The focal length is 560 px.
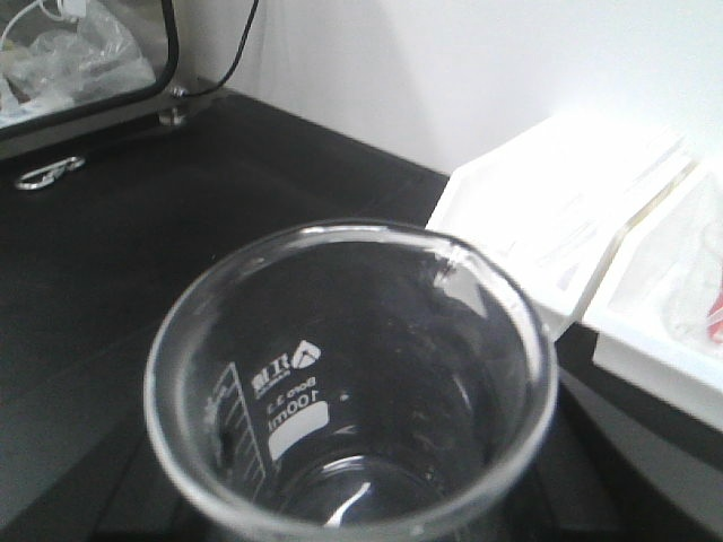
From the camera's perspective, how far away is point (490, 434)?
9.9cm

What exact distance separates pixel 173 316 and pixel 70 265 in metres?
0.569

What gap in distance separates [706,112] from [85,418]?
1.995ft

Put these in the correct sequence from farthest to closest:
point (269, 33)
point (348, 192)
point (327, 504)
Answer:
point (269, 33), point (348, 192), point (327, 504)

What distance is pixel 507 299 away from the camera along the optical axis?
0.101m

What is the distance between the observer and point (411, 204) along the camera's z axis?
2.322 ft

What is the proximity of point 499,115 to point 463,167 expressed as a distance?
0.612ft

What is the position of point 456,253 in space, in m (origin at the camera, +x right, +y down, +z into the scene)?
(0.019, 0.000, 0.109)

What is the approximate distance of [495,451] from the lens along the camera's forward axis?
0.095 m

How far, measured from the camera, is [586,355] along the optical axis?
48.9 centimetres

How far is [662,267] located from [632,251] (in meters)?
0.093

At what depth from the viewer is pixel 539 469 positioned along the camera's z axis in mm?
83

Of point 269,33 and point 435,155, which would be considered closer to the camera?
point 435,155

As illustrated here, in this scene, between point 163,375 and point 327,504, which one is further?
point 327,504

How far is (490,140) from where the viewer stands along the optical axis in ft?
2.341

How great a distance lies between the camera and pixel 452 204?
0.534m

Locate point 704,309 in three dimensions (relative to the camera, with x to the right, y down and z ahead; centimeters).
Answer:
(30.8, 5.1, 50.5)

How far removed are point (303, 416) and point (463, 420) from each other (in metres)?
0.033

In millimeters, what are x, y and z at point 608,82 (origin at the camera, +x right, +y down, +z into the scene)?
(258, -177, 585)

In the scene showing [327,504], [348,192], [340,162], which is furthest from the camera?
[340,162]

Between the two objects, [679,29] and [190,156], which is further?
[190,156]

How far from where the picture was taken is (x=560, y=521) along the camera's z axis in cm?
7.4

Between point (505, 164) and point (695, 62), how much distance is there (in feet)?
0.626
